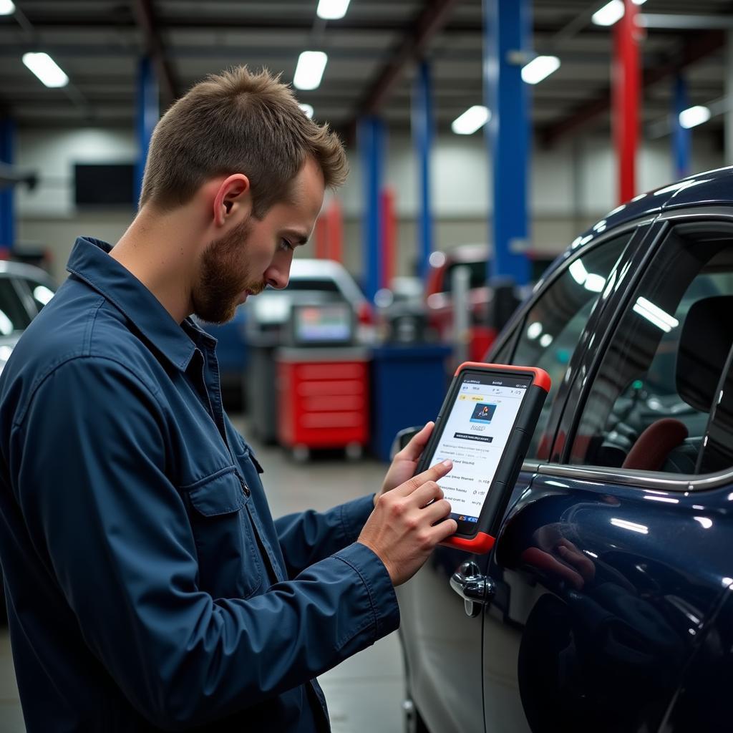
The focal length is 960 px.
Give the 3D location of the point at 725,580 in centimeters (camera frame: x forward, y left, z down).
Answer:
(109, -41, 24)

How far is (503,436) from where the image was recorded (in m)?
1.51

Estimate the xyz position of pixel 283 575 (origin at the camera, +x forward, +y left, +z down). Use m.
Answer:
(1.46, 0.13, 0.32)

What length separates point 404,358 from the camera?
841cm

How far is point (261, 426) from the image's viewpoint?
31.9ft

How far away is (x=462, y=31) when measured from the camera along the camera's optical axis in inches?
619

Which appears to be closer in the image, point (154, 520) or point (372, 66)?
point (154, 520)

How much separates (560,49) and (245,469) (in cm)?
1717

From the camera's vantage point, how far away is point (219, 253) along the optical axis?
1.32 meters

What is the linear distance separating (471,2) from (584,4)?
6.14 feet

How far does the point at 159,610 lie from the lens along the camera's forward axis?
3.63 ft

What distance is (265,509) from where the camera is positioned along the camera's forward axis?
1.52 metres

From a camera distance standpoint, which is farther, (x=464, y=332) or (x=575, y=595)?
(x=464, y=332)

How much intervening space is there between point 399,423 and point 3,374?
727 centimetres

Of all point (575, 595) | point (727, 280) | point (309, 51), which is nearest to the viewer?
point (575, 595)

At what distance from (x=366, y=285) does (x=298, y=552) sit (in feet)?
56.6

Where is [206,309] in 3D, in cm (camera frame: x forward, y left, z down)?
(138, 23, -8)

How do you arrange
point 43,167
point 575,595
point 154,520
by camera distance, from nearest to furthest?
1. point 154,520
2. point 575,595
3. point 43,167

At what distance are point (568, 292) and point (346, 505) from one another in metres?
0.65

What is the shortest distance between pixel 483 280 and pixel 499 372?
9.33 meters

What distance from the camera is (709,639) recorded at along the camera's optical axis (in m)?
1.09

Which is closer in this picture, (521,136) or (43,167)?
(521,136)

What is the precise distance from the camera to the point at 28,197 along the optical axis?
23500 millimetres
